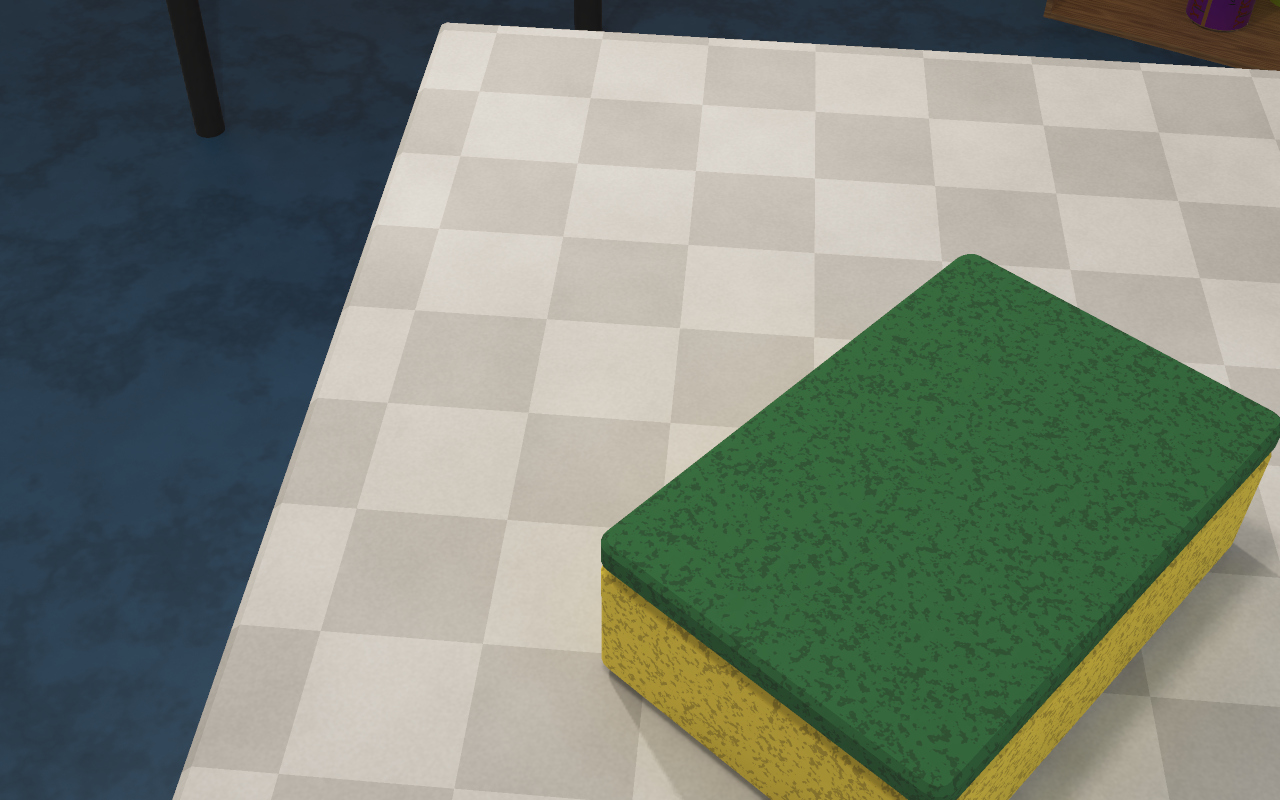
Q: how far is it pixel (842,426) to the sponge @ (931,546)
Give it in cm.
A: ~2.9 centimetres.
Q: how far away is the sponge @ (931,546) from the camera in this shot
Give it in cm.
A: ~23.5 centimetres.
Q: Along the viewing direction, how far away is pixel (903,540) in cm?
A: ~23.5 centimetres.
